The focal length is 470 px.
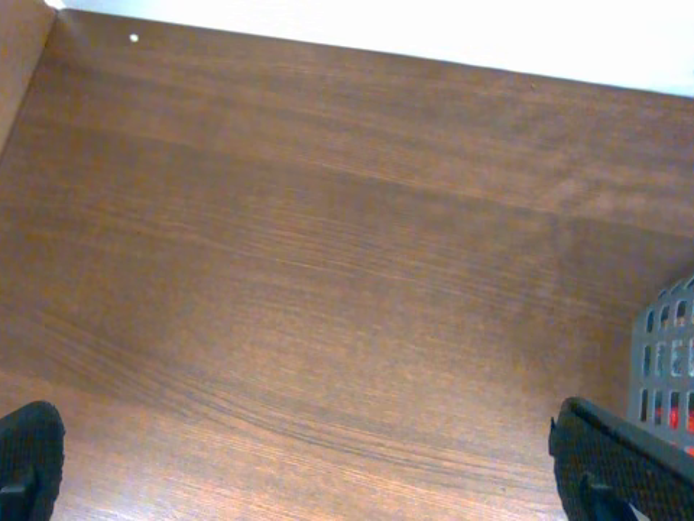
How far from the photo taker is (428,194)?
19.12 inches

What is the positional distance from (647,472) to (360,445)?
387 millimetres

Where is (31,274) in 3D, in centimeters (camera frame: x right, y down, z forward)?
(-34.3, 1.5, 48.9)

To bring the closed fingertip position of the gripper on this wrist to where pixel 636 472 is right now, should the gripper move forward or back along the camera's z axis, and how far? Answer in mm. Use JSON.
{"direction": "back", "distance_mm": 19}

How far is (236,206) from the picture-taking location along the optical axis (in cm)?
49.4

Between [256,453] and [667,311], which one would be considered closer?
[667,311]

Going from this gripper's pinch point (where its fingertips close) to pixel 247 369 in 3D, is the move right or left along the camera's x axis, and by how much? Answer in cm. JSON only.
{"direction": "left", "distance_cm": 9.2}

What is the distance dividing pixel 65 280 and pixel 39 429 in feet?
1.56

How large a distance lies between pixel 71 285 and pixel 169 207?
13.3 cm

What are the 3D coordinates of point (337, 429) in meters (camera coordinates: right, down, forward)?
(-0.009, 0.157, 0.438)

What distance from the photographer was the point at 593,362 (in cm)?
44.1

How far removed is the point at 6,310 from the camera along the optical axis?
481 millimetres

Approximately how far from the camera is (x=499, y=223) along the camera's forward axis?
47.5 cm

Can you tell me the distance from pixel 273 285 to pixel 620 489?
0.41 meters

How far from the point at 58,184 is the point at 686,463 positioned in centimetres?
59.0

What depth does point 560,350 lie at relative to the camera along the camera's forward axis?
0.45 meters

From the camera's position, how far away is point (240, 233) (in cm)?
48.7

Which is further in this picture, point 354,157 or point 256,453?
point 354,157

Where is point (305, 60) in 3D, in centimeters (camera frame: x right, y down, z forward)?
(-4.7, -22.7, 52.9)

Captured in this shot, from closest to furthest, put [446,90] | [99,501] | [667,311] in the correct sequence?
[667,311], [99,501], [446,90]

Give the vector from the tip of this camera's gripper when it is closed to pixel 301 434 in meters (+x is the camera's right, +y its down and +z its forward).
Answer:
(-0.038, 0.130, 0.344)

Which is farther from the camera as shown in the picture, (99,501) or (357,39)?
(357,39)

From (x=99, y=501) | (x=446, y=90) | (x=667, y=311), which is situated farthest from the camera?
(x=446, y=90)

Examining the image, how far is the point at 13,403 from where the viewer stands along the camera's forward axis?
459 mm

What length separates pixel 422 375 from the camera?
44.6cm

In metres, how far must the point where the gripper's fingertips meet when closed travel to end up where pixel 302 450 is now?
0.37

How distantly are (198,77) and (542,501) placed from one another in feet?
1.82
